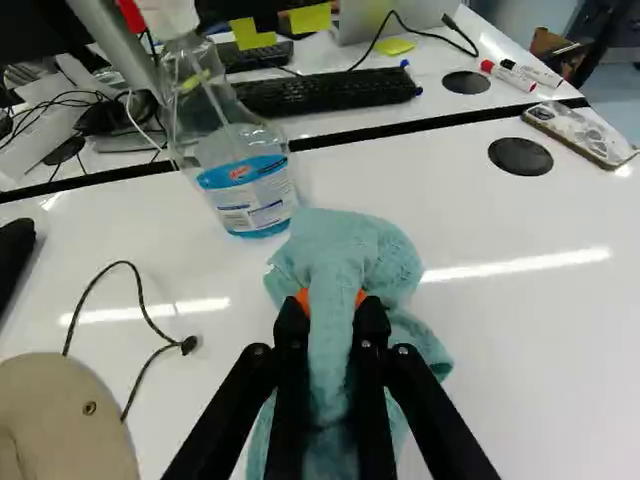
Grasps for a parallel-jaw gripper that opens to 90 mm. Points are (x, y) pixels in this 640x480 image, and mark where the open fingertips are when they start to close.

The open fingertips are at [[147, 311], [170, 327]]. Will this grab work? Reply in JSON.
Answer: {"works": false, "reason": "finger_hits_object"}

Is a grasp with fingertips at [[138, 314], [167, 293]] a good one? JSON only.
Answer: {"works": true}

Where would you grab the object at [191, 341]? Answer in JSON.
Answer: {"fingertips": [[150, 337], [166, 302]]}

